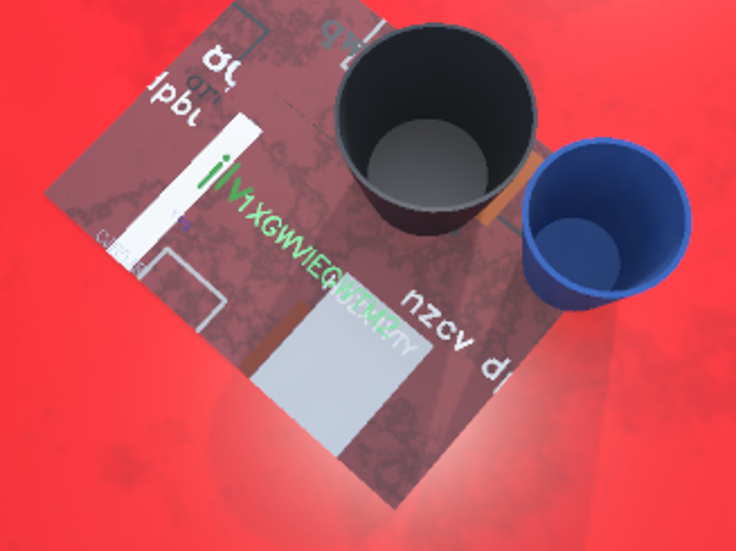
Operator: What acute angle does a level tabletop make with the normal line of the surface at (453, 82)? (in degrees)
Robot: 9°
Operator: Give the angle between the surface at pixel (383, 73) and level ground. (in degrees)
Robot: 81°
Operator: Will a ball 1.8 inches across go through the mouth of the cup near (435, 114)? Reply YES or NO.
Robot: YES
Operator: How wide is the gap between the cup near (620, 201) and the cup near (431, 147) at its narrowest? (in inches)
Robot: 0.2 inches
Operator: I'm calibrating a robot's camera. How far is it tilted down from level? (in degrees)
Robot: 76°
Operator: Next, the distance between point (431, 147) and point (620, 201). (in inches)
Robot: 4.4 inches
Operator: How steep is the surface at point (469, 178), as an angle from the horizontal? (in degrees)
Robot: 0°
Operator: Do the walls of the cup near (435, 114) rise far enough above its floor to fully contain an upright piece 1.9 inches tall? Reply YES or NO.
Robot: YES
